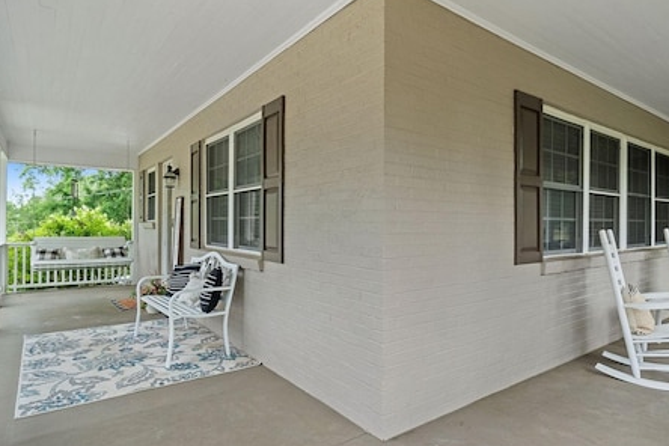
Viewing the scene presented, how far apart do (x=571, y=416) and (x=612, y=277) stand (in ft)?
4.43

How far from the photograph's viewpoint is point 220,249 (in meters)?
4.80

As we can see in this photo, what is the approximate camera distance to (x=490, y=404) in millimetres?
2840

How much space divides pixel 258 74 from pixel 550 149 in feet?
8.89

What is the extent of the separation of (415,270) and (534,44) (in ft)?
7.15

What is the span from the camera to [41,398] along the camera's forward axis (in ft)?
10.4

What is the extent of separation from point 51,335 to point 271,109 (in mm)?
3623

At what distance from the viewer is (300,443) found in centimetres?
240

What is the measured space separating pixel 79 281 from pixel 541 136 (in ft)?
29.9

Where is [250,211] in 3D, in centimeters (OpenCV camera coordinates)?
(-80, -11, 426)

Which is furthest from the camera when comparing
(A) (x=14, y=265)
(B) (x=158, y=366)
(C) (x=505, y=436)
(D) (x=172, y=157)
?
(A) (x=14, y=265)

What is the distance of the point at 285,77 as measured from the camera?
3.52m

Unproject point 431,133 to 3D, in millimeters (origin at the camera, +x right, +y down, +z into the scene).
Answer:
(622, -569, 2678)

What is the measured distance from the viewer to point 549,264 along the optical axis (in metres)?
3.44

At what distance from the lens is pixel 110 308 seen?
6.59m

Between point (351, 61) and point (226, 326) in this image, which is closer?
point (351, 61)

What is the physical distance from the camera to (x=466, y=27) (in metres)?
2.89

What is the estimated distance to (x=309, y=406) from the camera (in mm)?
2894

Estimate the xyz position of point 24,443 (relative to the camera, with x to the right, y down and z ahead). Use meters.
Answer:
(-1.72, 1.23, 2.52)

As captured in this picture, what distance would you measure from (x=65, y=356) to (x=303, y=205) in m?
2.81

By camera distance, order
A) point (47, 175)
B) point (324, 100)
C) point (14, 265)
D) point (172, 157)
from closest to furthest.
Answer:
point (324, 100)
point (172, 157)
point (14, 265)
point (47, 175)

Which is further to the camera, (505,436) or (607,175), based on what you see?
(607,175)
